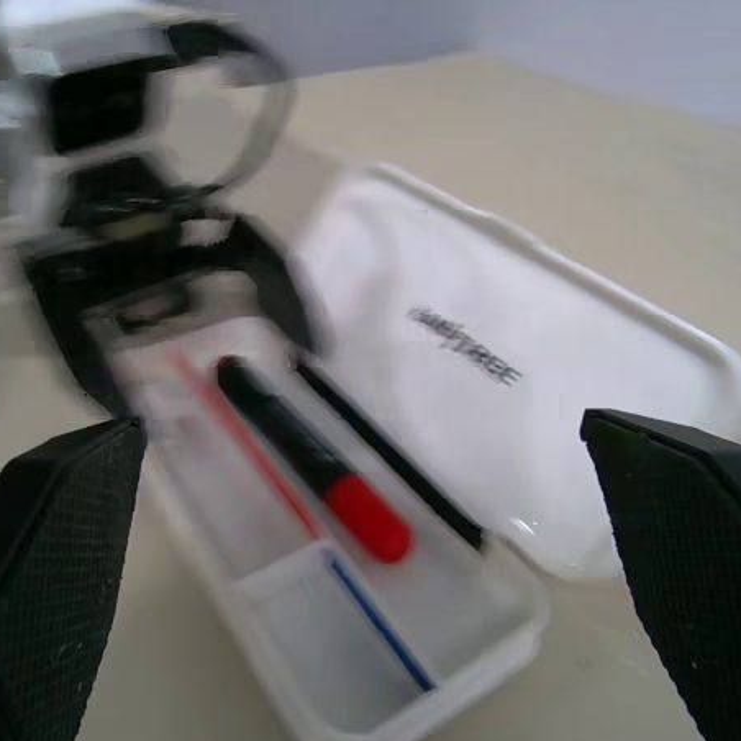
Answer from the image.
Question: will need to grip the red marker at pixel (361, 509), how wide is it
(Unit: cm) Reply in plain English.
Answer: Somewhere near 1.7 cm.

